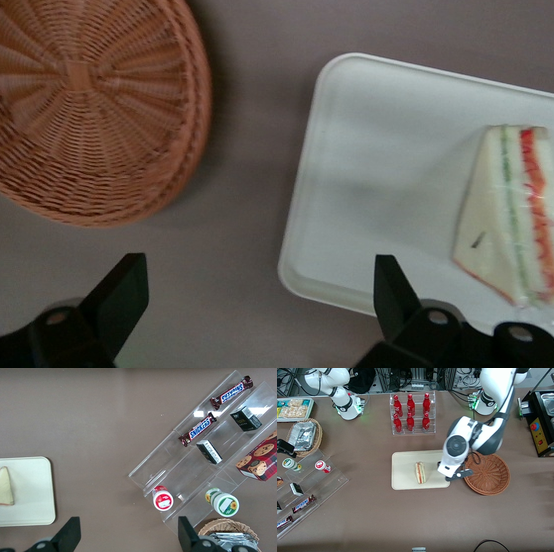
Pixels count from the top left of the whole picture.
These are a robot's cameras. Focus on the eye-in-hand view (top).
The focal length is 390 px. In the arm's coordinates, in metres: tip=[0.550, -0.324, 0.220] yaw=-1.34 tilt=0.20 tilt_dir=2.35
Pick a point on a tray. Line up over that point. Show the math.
Tray: at (369, 150)
Going straight down, the gripper lands at: (317, 130)
Error right in the image ≈ 0.050 m
Error up in the image ≈ -0.018 m
Image right, in the arm's axes = (cos(yaw), sin(yaw)) = (cos(-1.34), sin(-1.34)) = (0.229, -0.973)
Image up, in the arm's axes = (-sin(yaw), cos(yaw)) = (0.973, 0.229)
Move = error right * image right + error up * image up = 0.050 * (0.229, -0.973) + (-0.018) * (0.973, 0.229) = (-0.006, -0.053) m
Target = tip + move = (0.550, -0.324) + (-0.006, -0.053) = (0.544, -0.377) m
Distance to move = sqrt((-0.006)^2 + (-0.053)^2) = 0.053 m
Lined up before the move (within 0.02 m)? 0.053 >= 0.02, so no
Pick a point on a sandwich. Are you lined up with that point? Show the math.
Sandwich: at (513, 214)
Going straight down, the gripper lands at: (317, 130)
Error right in the image ≈ 0.159 m
Error up in the image ≈ -0.046 m
Image right, in the arm's axes = (cos(yaw), sin(yaw)) = (cos(-1.34), sin(-1.34)) = (0.229, -0.973)
Image up, in the arm's axes = (-sin(yaw), cos(yaw)) = (0.973, 0.229)
Move = error right * image right + error up * image up = 0.159 * (0.229, -0.973) + (-0.046) * (0.973, 0.229) = (-0.008, -0.165) m
Target = tip + move = (0.550, -0.324) + (-0.008, -0.165) = (0.542, -0.489) m
Distance to move = sqrt((-0.008)^2 + (-0.165)^2) = 0.165 m
Lined up (within 0.02 m)? 0.165 >= 0.02, so no
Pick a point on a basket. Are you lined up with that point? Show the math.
Basket: at (82, 82)
Going straight down, the gripper lands at: (317, 130)
Error right in the image ≈ -0.234 m
Error up in the image ≈ 0.046 m
Image right, in the arm's axes = (cos(yaw), sin(yaw)) = (cos(-1.34), sin(-1.34)) = (0.229, -0.973)
Image up, in the arm's axes = (-sin(yaw), cos(yaw)) = (0.973, 0.229)
Move = error right * image right + error up * image up = -0.234 * (0.229, -0.973) + 0.046 * (0.973, 0.229) = (-0.009, 0.238) m
Target = tip + move = (0.550, -0.324) + (-0.009, 0.238) = (0.541, -0.086) m
Distance to move = sqrt((-0.009)^2 + 0.238^2) = 0.238 m
Lined up (within 0.02 m)? 0.238 >= 0.02, so no
